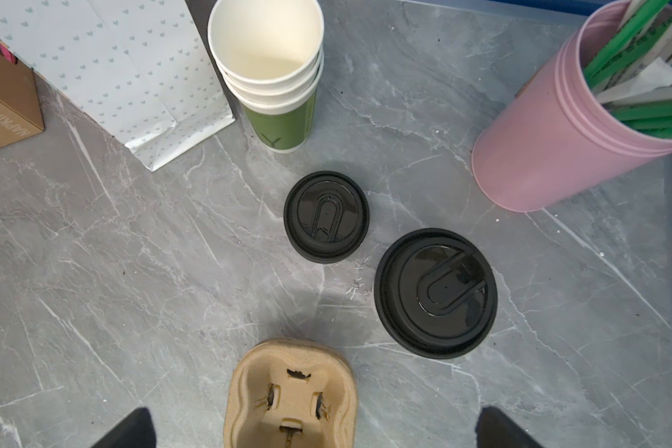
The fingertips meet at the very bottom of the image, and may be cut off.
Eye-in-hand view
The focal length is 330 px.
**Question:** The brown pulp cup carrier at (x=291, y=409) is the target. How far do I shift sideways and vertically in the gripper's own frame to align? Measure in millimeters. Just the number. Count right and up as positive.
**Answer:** -24, -180

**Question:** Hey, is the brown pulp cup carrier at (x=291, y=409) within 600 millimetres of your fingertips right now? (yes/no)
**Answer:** Yes

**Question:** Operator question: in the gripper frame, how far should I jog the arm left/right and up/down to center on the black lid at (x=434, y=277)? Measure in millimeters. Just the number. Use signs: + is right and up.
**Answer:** +83, -39

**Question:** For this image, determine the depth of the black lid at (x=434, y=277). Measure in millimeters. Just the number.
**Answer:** 234

